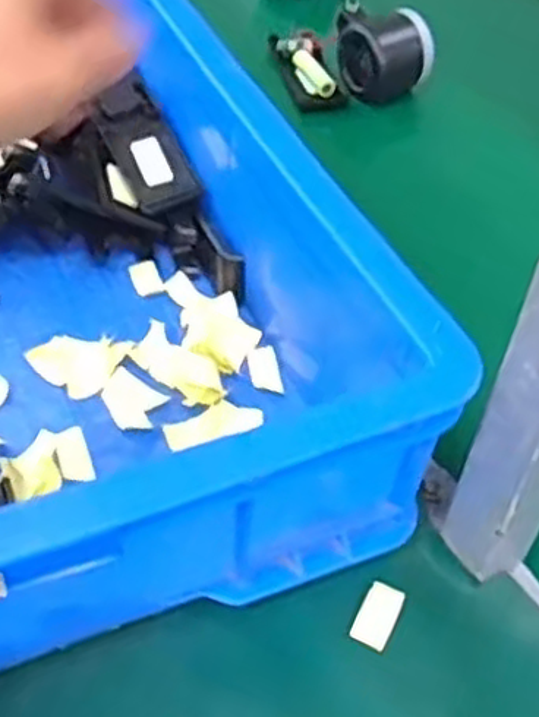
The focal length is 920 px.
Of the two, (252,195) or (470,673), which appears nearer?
(470,673)

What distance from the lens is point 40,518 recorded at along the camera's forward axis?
1.004ft

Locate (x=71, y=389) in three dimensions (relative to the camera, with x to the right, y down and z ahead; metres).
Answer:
(-0.106, 0.017, 0.486)

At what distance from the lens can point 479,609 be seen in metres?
0.424

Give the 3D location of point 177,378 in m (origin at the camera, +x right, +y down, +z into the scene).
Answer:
(-0.050, 0.011, 0.493)

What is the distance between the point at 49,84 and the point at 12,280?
11.02 inches

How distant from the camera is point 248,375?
1.648ft

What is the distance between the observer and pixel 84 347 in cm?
50.0

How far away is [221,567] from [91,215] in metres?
0.248

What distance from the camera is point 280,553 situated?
0.409m

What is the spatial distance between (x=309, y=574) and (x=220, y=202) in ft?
0.760

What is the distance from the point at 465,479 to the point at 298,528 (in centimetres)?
7.7

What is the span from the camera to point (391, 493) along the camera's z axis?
16.67 inches

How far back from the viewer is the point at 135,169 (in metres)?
0.555

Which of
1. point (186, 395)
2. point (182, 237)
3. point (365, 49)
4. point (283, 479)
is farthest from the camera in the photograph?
point (365, 49)

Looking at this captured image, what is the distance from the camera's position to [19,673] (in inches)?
15.17

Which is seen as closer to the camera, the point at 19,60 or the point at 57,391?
the point at 19,60

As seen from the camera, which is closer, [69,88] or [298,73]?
[69,88]

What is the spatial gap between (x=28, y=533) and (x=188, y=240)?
0.265 meters

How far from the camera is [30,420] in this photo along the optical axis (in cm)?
47.5

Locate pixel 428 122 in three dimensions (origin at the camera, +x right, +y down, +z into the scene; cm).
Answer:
(12.2, -18.1, 71.1)

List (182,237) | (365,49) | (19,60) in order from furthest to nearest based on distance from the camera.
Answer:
(365,49), (182,237), (19,60)

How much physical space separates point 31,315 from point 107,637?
205 millimetres
